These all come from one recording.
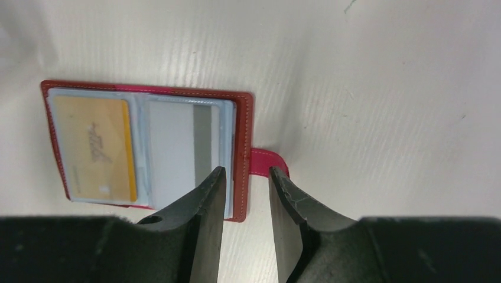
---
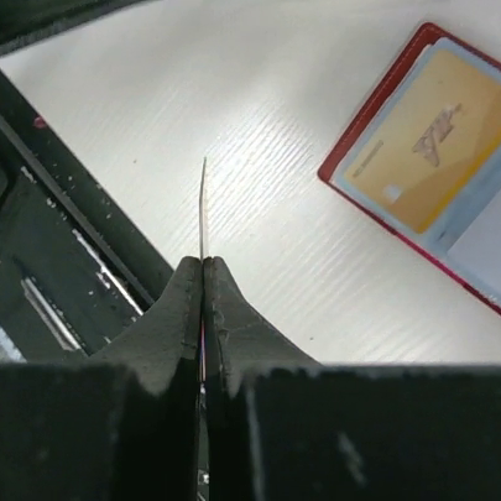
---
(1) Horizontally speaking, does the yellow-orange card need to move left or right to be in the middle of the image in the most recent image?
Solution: Left.
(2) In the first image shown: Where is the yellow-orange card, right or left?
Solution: Left.
